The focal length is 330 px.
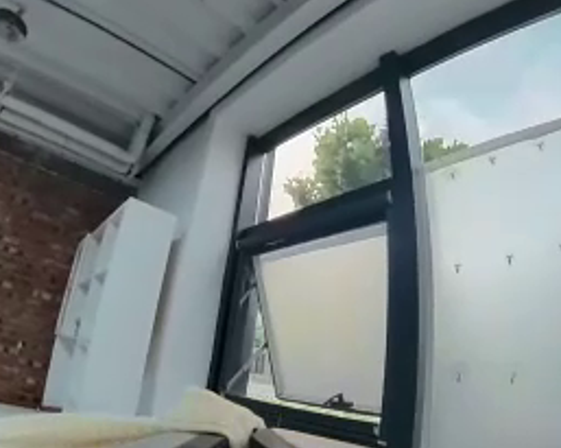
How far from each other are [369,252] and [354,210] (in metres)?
0.173

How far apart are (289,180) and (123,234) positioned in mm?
870

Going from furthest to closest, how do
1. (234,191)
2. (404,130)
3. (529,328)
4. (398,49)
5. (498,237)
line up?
1. (234,191)
2. (398,49)
3. (404,130)
4. (498,237)
5. (529,328)

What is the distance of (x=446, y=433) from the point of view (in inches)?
29.70

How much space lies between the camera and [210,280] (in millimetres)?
1517

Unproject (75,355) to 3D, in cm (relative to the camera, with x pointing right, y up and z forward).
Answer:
(-88.3, -55.2, 119.2)

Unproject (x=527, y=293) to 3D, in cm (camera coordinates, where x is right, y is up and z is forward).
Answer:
(65.7, -16.6, 76.7)

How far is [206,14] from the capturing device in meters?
1.555

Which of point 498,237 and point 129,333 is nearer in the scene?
point 498,237

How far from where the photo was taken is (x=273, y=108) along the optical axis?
1735 mm

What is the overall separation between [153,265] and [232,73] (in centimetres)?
105.0

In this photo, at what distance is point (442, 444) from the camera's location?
74.8 cm

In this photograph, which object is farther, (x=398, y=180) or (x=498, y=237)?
(x=398, y=180)

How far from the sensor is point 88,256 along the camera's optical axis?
65.60 inches

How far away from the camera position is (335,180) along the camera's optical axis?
148.0cm

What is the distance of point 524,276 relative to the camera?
2.584 ft

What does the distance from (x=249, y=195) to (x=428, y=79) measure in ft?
3.356

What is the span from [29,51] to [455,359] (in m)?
2.642

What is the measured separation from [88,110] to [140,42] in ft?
2.619

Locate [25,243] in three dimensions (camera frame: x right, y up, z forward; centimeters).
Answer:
(-164.6, -8.8, 178.2)

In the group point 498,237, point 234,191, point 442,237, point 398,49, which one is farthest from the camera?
point 234,191

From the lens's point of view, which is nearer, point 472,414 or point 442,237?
point 472,414

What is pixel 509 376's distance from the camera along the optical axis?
2.336 feet
